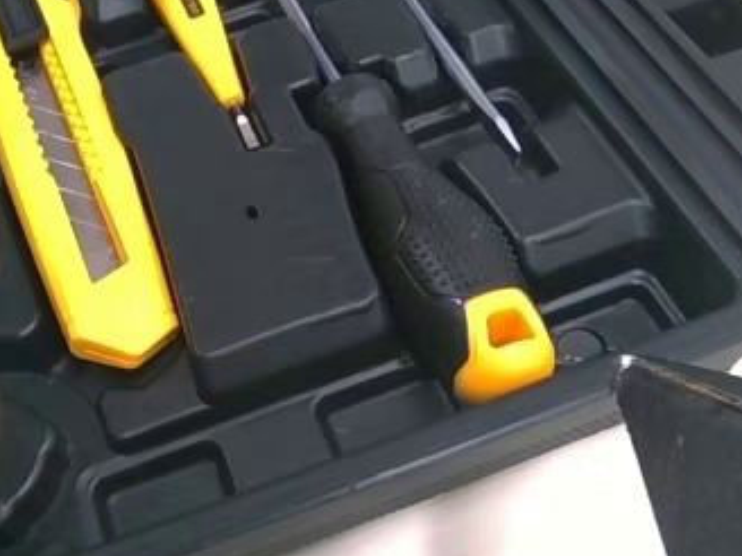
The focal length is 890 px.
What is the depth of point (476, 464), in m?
0.149
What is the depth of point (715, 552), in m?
0.080
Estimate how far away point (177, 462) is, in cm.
16.8
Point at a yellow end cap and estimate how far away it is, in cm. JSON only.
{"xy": [487, 367], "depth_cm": 15.4}
